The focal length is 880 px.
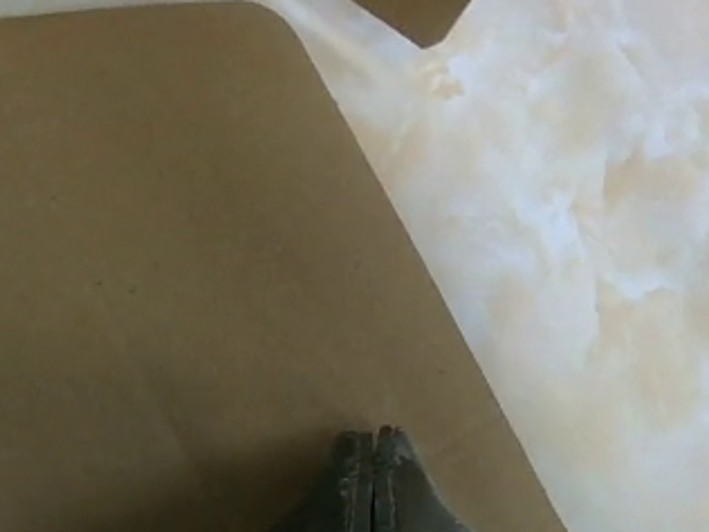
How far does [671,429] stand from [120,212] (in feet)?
0.406

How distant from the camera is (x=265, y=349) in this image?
15.2cm

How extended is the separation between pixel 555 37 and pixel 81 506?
15.1 centimetres

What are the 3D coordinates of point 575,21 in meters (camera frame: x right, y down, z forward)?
(0.054, -0.059, 0.218)

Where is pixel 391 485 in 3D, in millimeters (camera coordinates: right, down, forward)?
(5, 29, 113)

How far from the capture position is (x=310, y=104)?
174mm

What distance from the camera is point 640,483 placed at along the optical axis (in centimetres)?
17.9

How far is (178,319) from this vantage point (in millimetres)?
147

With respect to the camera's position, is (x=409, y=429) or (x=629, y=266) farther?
(x=629, y=266)

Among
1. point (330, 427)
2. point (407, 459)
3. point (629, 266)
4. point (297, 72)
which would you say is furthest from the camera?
point (629, 266)

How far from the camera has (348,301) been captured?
16.2 centimetres

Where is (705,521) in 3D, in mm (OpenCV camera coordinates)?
(76, 55, 183)

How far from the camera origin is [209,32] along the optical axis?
17.0 cm

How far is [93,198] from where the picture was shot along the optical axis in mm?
149

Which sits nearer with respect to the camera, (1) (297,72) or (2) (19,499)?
(2) (19,499)

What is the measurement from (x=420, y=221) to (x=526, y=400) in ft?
0.137

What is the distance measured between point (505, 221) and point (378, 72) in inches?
1.61

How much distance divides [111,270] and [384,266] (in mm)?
51

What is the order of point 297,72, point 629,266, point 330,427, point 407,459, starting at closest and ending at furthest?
1. point 407,459
2. point 330,427
3. point 297,72
4. point 629,266

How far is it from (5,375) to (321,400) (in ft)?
0.170

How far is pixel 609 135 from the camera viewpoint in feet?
0.686

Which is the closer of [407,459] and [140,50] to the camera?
[407,459]

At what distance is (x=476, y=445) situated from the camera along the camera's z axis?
0.535 feet
